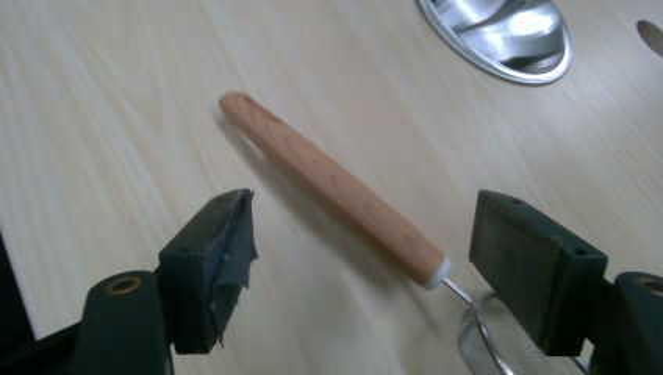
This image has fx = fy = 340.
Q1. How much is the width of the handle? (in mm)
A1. 16 millimetres

